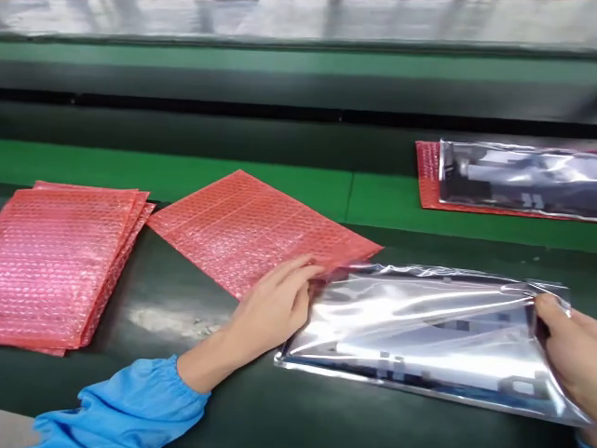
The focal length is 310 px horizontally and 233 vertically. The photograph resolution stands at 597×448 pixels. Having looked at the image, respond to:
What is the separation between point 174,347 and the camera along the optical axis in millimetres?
330

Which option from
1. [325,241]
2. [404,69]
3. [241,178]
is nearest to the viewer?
[325,241]

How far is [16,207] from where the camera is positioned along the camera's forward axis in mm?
390

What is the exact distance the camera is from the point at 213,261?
40.0 centimetres

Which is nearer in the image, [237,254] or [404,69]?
[237,254]

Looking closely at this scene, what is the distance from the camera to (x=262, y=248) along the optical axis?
0.420m

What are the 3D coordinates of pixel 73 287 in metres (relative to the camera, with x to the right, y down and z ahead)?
(-0.272, 0.100, 0.329)

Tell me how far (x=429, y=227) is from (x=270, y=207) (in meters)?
0.227

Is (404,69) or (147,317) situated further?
(404,69)

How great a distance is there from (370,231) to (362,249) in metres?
0.071

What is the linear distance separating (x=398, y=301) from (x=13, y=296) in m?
0.453

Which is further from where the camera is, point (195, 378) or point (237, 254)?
point (237, 254)

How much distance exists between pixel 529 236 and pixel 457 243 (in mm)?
94

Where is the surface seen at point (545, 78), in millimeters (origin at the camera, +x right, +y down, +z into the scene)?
(504, -394, 785)

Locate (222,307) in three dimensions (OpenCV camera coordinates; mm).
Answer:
(-97, 141, 375)

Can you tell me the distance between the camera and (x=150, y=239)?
424mm

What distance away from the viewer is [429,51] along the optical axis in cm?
81.2

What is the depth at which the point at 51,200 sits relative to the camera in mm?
401

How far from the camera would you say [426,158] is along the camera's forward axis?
563mm

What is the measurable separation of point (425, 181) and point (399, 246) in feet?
0.524

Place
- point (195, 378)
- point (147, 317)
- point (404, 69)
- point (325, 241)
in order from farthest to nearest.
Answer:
point (404, 69) → point (325, 241) → point (147, 317) → point (195, 378)

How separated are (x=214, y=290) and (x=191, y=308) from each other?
0.042m

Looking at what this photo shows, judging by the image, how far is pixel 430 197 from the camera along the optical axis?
0.507 m
